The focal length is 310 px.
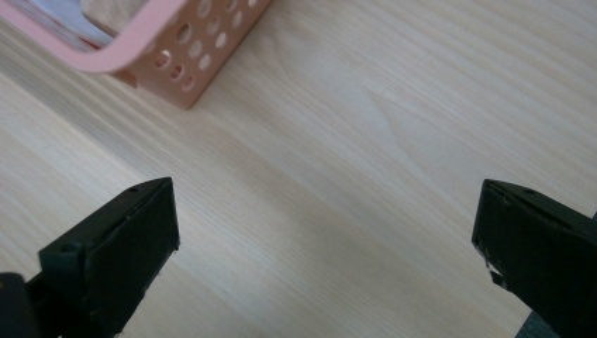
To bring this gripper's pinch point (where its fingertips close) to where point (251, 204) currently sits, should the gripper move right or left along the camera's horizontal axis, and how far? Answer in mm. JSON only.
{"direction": "left", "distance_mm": 37}

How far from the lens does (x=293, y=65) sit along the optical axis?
0.190 metres

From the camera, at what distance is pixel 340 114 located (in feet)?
0.611

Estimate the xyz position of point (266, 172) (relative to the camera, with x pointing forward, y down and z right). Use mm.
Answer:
(185, 2, -19)

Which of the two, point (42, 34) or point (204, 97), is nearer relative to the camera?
point (42, 34)

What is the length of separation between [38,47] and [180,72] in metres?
0.125

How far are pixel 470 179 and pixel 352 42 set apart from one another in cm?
10.9

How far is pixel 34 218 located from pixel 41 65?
0.326ft

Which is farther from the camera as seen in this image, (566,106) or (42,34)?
(566,106)

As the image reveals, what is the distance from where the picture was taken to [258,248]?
7.15 inches

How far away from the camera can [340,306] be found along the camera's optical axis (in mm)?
177

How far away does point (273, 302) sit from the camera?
17.9 cm

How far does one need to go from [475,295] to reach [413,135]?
98 mm

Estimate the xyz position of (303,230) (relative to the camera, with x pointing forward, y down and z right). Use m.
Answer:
(0.181, 0.036, 0.003)

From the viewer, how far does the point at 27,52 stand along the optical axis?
199mm

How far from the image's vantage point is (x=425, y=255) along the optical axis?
0.581 feet

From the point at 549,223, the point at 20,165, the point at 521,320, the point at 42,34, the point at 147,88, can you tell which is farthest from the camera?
the point at 20,165

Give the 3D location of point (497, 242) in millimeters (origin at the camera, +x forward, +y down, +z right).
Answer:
(79, 19, 52)

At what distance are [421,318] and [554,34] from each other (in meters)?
0.189

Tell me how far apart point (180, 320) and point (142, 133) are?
116 millimetres

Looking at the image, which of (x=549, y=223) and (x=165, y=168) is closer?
(x=549, y=223)

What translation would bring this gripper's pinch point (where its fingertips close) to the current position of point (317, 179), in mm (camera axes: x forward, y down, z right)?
(71, 0, 3)

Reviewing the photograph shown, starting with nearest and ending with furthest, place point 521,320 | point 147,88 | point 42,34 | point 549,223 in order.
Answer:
1. point 549,223
2. point 42,34
3. point 147,88
4. point 521,320

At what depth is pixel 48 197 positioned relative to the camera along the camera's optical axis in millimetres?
191

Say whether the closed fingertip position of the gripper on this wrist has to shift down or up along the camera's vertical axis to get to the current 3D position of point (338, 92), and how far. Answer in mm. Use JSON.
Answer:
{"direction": "up", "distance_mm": 53}

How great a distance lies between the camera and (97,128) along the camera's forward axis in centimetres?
19.3

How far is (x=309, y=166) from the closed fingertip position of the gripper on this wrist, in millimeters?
72
